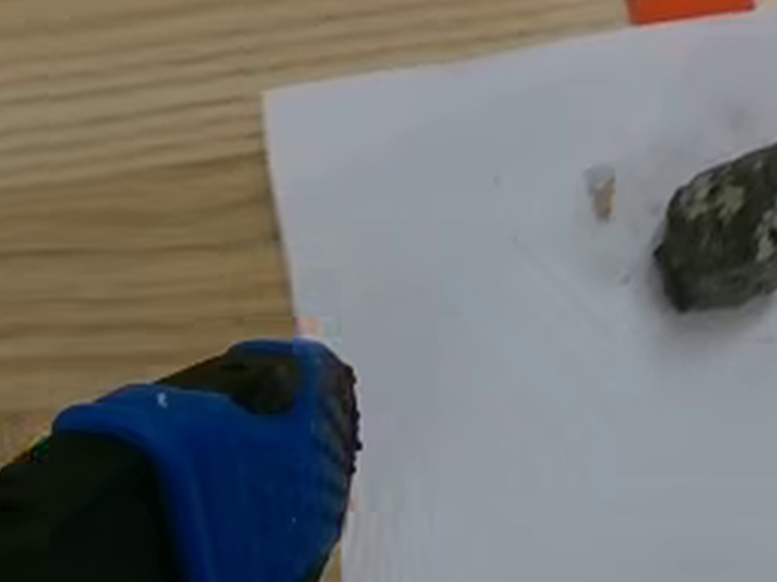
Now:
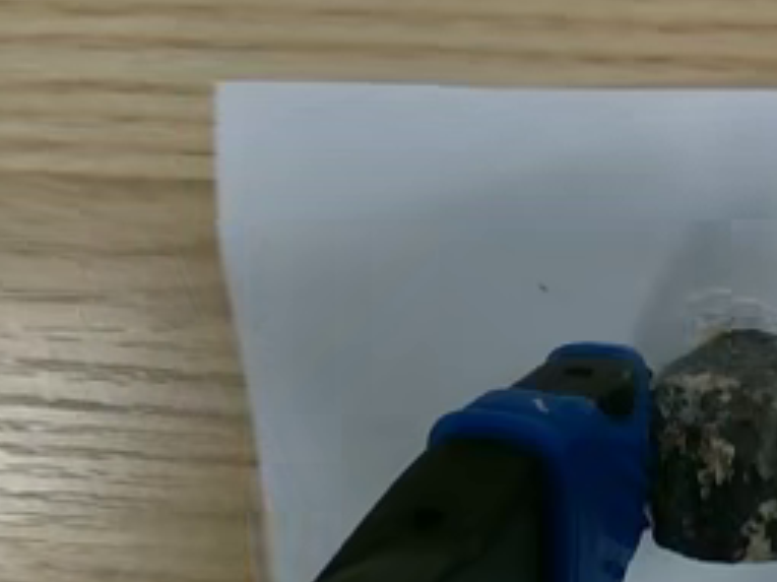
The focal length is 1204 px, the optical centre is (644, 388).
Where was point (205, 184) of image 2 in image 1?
[261, 156]
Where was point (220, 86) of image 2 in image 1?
[266, 93]
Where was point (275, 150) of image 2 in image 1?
[301, 126]
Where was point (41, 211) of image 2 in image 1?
[149, 194]
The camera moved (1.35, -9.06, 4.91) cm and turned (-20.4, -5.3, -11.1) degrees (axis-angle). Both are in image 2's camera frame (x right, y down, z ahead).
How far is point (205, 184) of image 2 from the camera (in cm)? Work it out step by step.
Same point in image 1: (261, 156)
Lens distortion: small
Corrected for the turn = (261, 156) rotated by (20.4, 5.3, 11.1) degrees = (434, -402)
Parallax in y = -402 - 184 = -586 px
Pixels from centre = -402 - 388 = -790 px
Depth = (focal length * move down - pixels from centre * move ahead) / parallax = (1204 * (-9.06) - (-790) * 4.91) / (-586) = (-10908.24 - (-3878.9)) / (-586) = -7029.34 / (-586) = 12.0 cm
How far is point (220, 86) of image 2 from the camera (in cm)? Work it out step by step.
Same point in image 1: (266, 93)
Lens distortion: small
Corrected for the turn = (266, 93) rotated by (20.4, 5.3, 11.1) degrees = (448, -485)
Parallax in y = -485 - 86 = -571 px
Pixels from centre = -485 - 388 = -873 px
Depth = (focal length * move down - pixels from centre * move ahead) / parallax = (1204 * (-9.06) - (-873) * 4.91) / (-571) = (-10908.24 - (-4286.43)) / (-571) = -6621.81 / (-571) = 11.6 cm
